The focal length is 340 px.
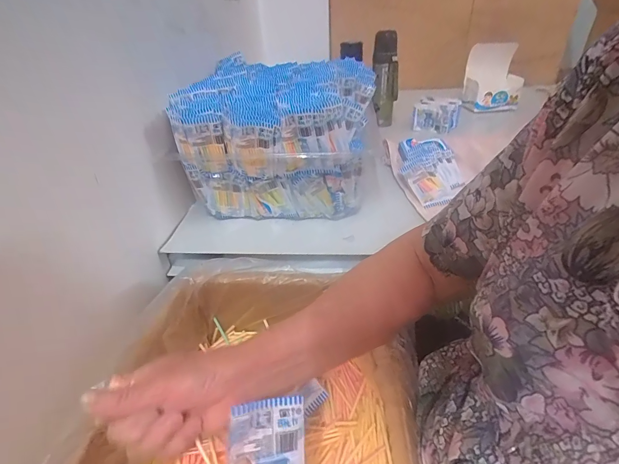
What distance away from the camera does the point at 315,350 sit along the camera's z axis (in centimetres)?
30.2

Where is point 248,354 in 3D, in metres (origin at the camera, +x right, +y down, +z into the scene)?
(-0.051, 0.104, 0.287)

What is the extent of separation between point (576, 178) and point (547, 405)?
123 millimetres

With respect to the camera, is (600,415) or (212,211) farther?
(212,211)

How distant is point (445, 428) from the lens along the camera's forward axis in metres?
0.264

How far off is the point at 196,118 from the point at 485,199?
398mm

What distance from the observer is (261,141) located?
0.505 meters

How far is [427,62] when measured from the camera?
4.756 ft

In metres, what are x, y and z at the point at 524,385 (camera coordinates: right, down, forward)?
(0.122, 0.087, 0.192)

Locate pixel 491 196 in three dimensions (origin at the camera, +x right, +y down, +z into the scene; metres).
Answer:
(0.137, -0.027, 0.256)

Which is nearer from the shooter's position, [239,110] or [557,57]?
[239,110]

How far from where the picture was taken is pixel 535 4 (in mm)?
1233

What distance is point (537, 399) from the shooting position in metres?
0.186

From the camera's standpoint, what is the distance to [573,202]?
0.597 feet

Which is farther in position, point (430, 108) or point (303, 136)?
point (430, 108)

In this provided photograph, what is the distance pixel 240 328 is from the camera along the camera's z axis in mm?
497

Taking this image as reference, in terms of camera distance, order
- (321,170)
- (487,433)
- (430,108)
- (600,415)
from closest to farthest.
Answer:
1. (600,415)
2. (487,433)
3. (321,170)
4. (430,108)

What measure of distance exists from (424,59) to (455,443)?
1.544 meters

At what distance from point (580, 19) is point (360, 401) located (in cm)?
176.2

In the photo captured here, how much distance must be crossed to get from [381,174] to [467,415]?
54.0 centimetres

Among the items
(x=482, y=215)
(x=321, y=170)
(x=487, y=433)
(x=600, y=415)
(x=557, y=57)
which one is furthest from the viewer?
(x=557, y=57)

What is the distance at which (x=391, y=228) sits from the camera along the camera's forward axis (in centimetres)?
77.0

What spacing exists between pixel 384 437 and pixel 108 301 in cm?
63.9
